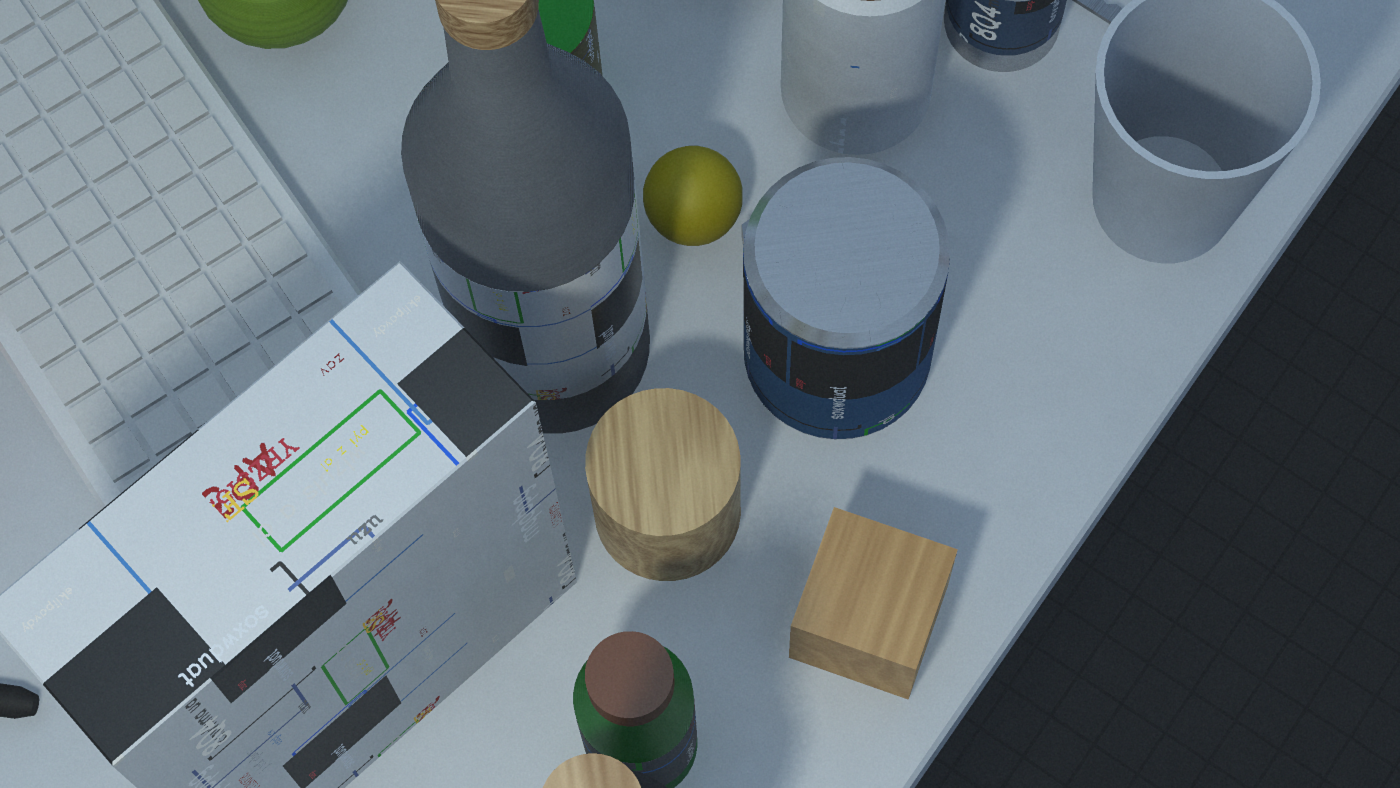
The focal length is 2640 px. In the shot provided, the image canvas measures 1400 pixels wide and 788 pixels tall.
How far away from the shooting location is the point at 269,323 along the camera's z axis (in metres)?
1.03

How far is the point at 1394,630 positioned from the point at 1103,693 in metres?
0.22

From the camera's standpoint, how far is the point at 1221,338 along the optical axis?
1.06 metres

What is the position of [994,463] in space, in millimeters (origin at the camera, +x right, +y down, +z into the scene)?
(115, 27, 1028)

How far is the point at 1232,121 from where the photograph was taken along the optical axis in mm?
1038

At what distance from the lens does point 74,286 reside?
3.415 feet

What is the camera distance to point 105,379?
103.1cm

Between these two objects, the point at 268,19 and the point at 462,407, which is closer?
the point at 462,407

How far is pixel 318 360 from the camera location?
0.82 m

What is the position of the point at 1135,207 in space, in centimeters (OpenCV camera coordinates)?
(16.6, -7.1, 100.3)

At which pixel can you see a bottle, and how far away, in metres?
[531,210], 0.847 metres

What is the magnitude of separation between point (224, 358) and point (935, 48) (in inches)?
11.88

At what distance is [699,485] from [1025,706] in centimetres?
102.2

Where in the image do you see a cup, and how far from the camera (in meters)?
(1194, 117), 1.052 meters

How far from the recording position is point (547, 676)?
100.2 centimetres

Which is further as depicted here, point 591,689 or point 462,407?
point 591,689

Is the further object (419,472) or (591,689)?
(591,689)

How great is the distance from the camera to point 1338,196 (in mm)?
2069

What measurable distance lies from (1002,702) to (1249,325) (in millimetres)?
358
